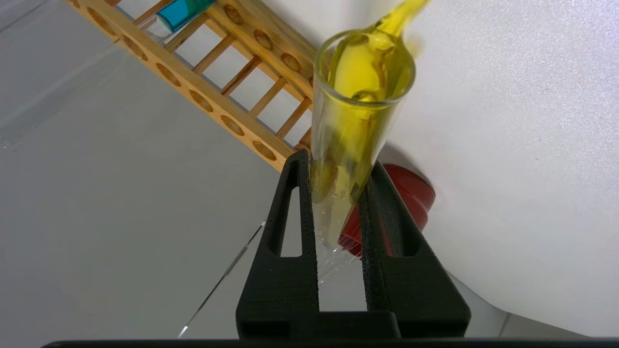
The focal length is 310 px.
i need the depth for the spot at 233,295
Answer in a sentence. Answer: That's 41.5cm.
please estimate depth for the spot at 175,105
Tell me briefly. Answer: 42.7cm.
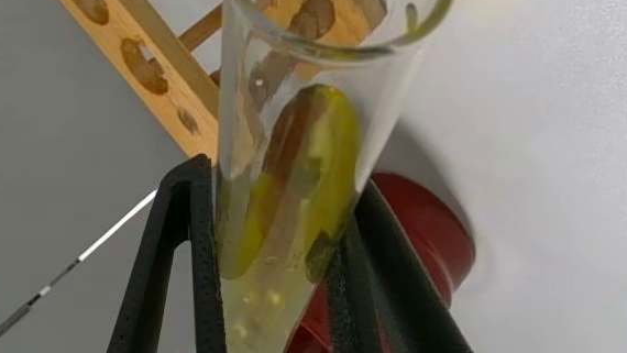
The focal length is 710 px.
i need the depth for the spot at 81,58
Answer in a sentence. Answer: That's 43.4cm.
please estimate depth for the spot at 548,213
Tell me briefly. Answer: 29.3cm.
